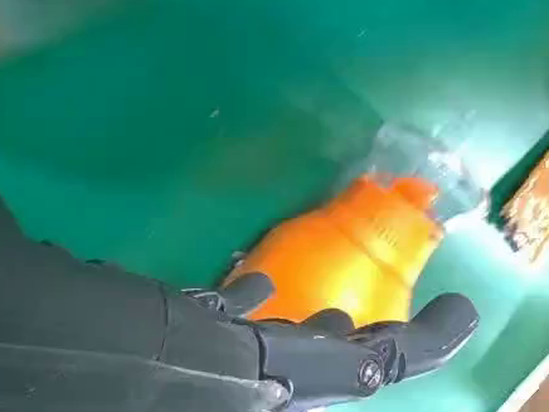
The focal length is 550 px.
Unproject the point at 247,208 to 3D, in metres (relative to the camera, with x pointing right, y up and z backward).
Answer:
(-0.011, -0.001, -0.250)

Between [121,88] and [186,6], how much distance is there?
34 millimetres

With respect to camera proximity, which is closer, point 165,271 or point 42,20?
point 42,20

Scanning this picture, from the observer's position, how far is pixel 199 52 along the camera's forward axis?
0.191 m

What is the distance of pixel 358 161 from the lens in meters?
0.274

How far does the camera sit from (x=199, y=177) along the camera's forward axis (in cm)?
22.4

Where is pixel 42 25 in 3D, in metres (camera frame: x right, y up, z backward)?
(-0.065, 0.051, -0.160)

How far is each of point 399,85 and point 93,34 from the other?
0.470 ft

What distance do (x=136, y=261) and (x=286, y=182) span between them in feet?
0.242

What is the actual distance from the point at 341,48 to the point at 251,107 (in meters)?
0.046

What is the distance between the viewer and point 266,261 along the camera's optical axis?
230 mm

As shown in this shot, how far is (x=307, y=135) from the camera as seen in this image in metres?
0.243

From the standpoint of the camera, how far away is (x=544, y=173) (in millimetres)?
380

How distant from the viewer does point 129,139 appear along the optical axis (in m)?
0.197

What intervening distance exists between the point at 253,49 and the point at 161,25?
0.122ft

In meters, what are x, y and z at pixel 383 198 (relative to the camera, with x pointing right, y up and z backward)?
(0.047, 0.003, -0.231)

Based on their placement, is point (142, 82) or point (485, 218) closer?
point (142, 82)

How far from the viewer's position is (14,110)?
171 mm

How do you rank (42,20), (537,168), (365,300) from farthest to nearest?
(537,168) > (365,300) > (42,20)

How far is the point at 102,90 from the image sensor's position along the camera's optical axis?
0.182m

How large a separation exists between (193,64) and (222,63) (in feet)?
0.037

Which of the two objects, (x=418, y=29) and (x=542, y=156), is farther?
(x=542, y=156)

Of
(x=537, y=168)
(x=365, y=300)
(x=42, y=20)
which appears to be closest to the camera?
(x=42, y=20)
